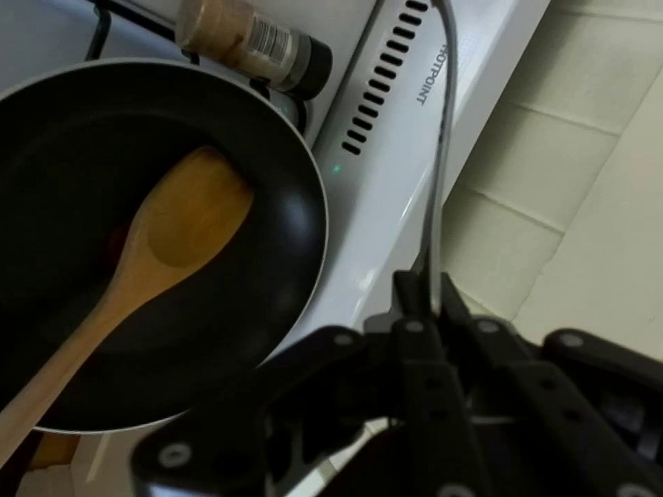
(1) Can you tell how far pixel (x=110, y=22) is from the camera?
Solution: The depth is 32.1cm.
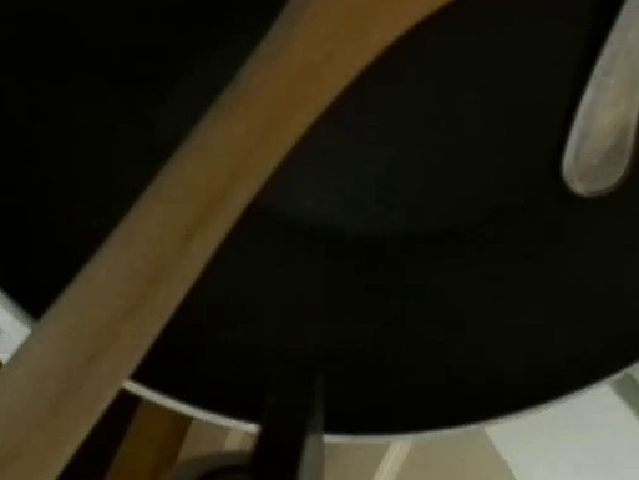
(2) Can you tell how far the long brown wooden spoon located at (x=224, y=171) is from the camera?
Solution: The depth is 17.2cm.
